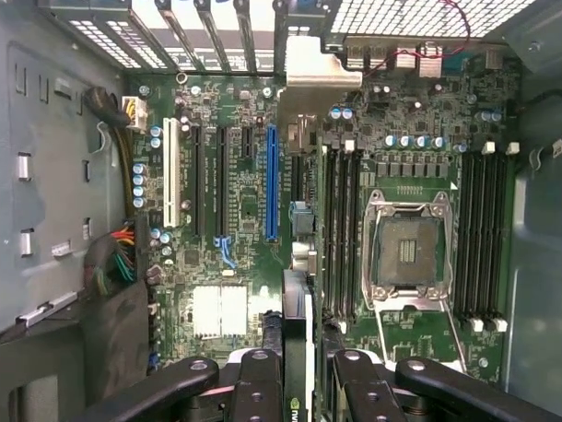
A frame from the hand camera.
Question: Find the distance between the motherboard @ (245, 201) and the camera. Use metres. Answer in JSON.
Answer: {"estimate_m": 0.302}

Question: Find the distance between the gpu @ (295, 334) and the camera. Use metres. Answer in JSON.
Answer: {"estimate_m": 0.131}

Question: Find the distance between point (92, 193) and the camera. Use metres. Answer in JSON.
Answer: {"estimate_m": 0.250}

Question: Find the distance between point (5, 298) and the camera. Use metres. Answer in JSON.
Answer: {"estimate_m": 0.168}

